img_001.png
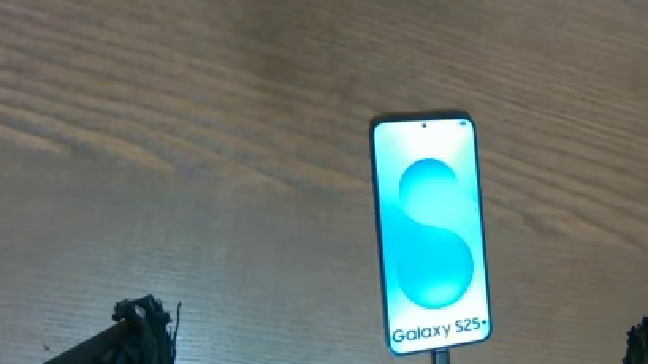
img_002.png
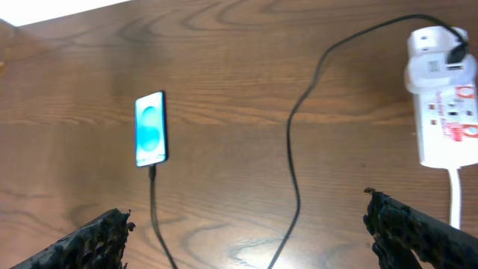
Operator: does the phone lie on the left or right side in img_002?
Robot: left
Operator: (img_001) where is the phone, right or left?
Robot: right
